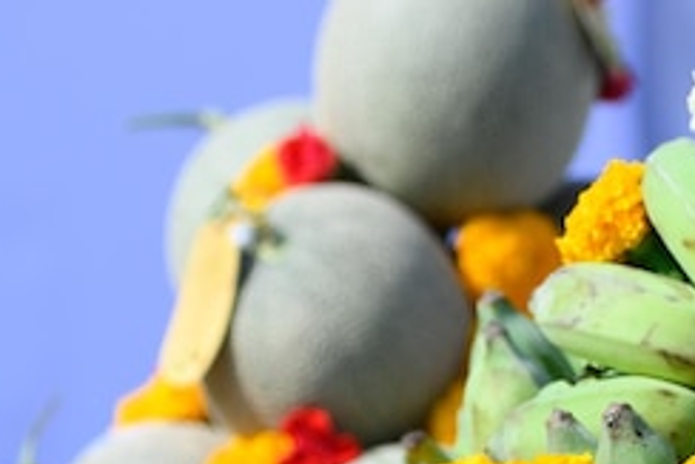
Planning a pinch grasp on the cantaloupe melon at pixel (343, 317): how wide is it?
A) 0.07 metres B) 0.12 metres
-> B)
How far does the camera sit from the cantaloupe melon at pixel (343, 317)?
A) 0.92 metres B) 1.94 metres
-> B)
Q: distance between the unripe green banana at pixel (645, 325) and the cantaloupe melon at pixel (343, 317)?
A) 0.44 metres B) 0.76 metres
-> A)
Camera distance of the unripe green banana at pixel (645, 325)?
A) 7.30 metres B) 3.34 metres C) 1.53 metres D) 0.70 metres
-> C)
